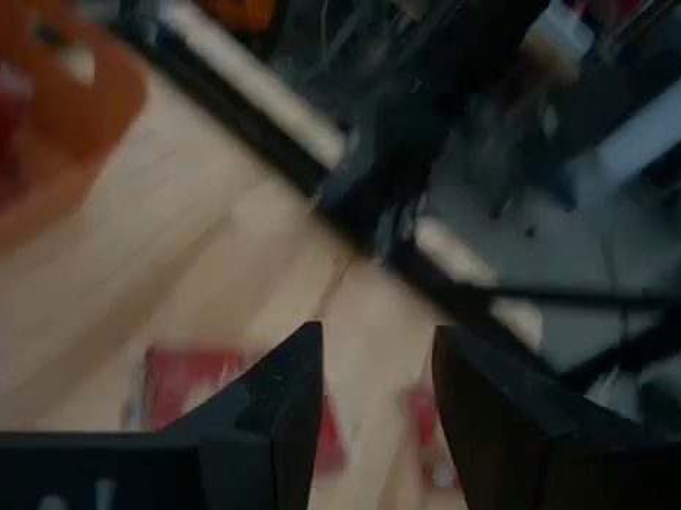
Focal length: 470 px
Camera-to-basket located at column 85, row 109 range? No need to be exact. 38 cm
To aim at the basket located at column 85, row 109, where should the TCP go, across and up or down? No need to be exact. 22 cm left, then 5 cm up
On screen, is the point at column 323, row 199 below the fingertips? no
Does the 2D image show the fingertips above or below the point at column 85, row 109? below
